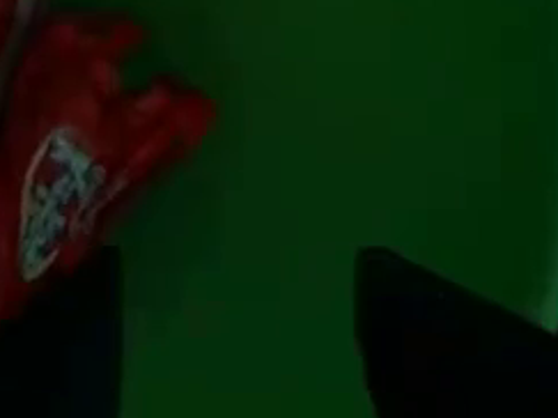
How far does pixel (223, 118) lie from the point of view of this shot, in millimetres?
193

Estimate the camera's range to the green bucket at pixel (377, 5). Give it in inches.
6.4

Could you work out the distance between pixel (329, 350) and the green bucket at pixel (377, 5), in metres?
0.075

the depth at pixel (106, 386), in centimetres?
9.0

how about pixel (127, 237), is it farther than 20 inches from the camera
no

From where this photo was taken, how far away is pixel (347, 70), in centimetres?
17.3

